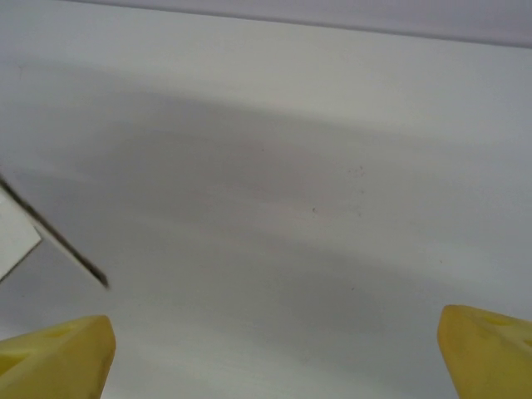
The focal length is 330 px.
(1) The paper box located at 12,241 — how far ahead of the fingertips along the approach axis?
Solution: about 0.196 m
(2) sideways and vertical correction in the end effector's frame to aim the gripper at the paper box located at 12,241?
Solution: 0.252 m left; 0.103 m down
